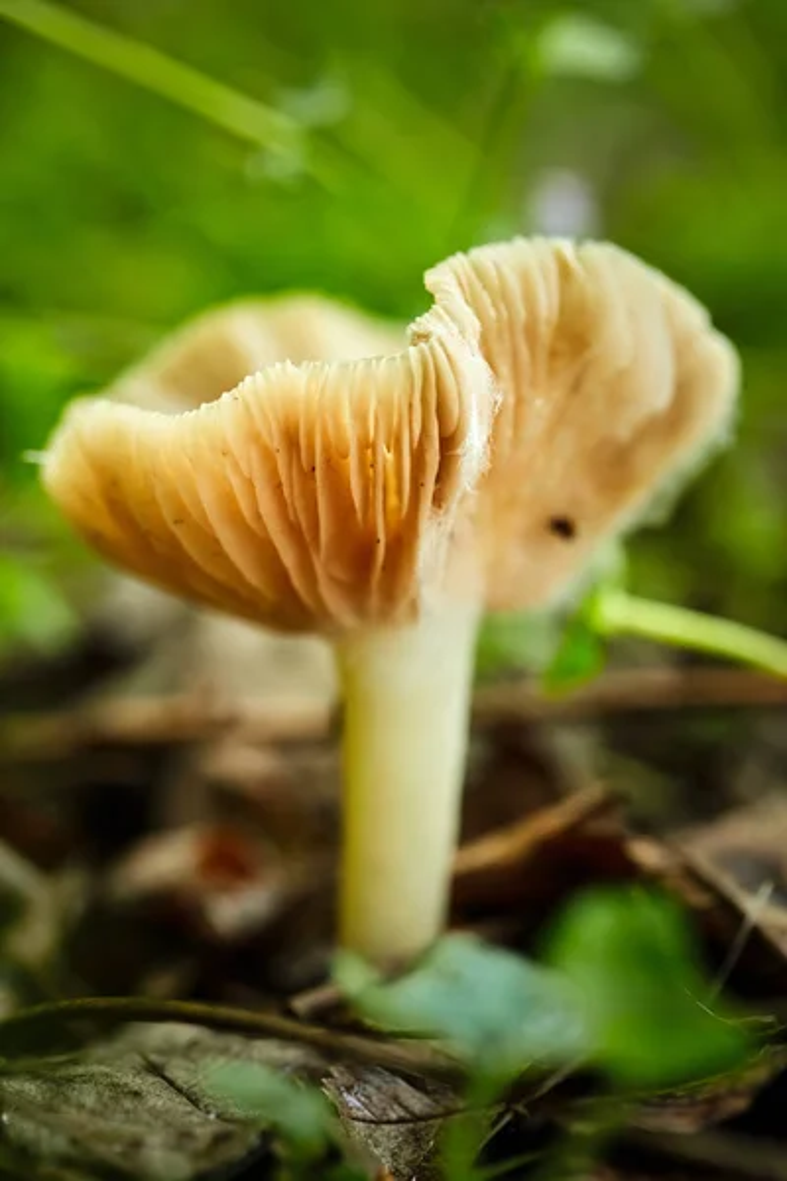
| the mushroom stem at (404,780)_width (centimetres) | 1 |
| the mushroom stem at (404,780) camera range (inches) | 7 |
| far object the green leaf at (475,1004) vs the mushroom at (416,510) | mushroom |
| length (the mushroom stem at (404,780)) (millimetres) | 35 |
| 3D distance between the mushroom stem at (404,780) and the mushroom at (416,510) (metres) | 0.04 |
